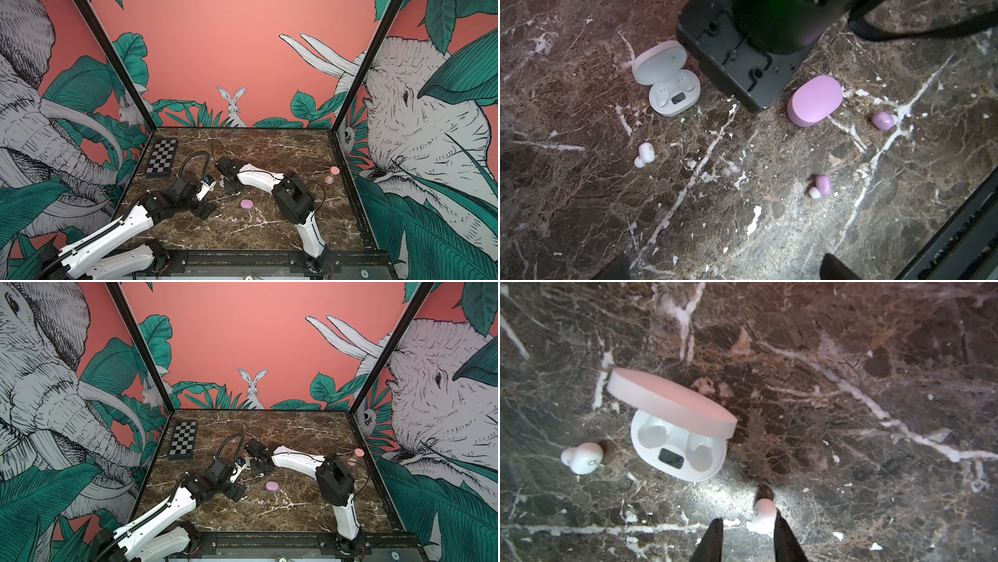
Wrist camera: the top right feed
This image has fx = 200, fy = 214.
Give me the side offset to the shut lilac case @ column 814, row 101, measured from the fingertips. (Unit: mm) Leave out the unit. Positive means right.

102

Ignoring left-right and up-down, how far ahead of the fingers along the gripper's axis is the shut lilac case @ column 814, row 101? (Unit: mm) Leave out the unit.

149

